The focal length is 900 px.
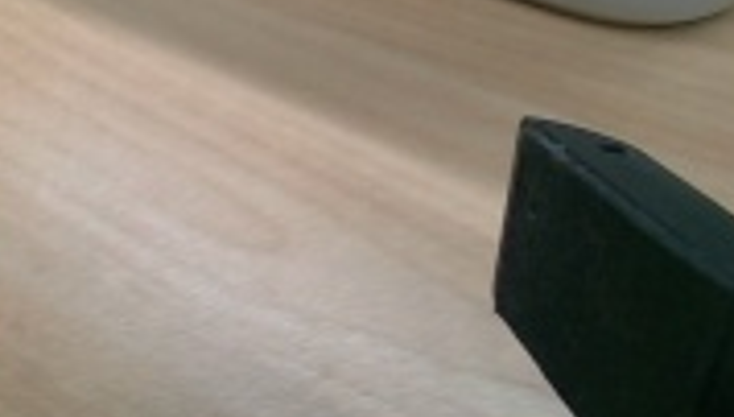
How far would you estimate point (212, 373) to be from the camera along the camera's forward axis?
12.9 centimetres

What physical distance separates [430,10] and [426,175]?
0.039 metres

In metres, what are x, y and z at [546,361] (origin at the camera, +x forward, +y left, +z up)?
(0.098, -0.017, -0.015)

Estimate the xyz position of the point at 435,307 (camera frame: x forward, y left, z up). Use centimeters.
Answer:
(14.0, -0.9, -1.4)

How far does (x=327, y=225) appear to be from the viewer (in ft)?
0.477

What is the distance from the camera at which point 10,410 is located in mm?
121

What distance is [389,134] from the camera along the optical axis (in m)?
0.158

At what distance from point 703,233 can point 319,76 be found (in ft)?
0.304

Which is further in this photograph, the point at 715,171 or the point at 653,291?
the point at 715,171

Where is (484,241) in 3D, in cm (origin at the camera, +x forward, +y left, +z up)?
(14.8, -1.7, -0.5)

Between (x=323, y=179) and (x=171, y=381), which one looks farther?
(x=323, y=179)

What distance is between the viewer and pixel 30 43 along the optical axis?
16.0cm

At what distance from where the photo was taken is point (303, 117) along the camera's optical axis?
157 millimetres

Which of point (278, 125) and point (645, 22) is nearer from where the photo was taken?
point (278, 125)

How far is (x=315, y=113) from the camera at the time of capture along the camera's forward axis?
158mm

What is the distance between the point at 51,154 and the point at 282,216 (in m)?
0.041

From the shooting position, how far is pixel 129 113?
15.3 centimetres

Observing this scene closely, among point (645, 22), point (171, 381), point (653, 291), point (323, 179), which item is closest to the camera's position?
point (653, 291)

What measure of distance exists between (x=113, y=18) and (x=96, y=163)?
3.5 cm

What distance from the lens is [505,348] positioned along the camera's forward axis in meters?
0.137

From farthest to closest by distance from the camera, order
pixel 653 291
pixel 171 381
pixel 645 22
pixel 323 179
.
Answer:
1. pixel 645 22
2. pixel 323 179
3. pixel 171 381
4. pixel 653 291

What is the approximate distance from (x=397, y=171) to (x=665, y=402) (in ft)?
0.255

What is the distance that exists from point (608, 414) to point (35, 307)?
0.082 meters
